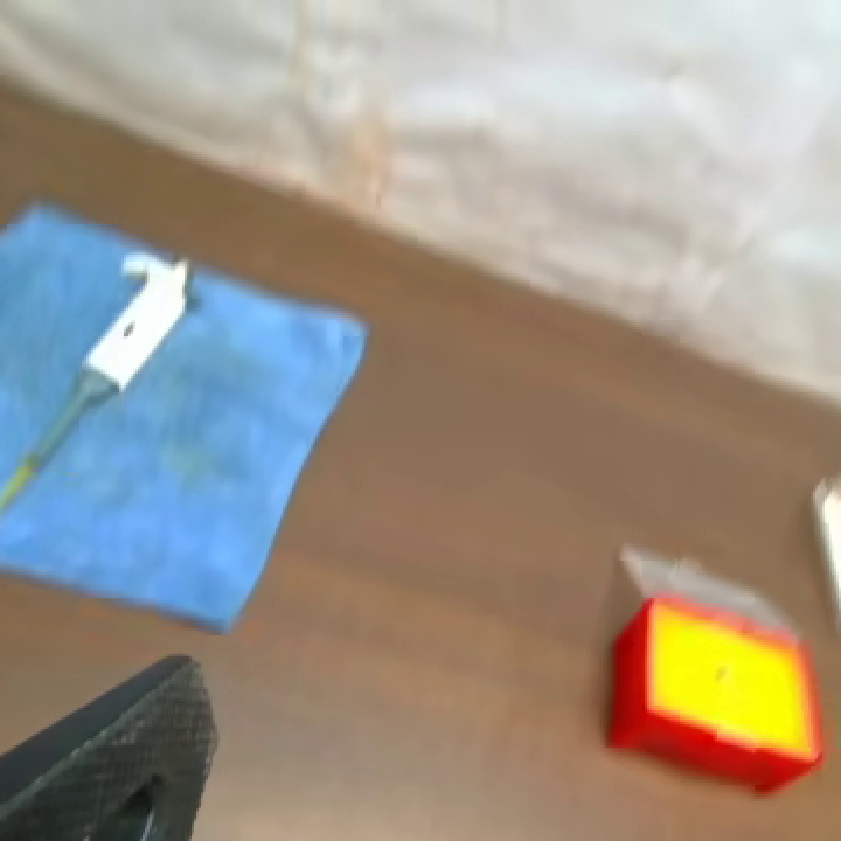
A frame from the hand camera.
Going 520 millimetres along the direction the fingers point: short of the cloth @ column 143, row 522 still? Answer yes or no. no
The cloth @ column 143, row 522 - right of the hand or not? Answer yes or no. no
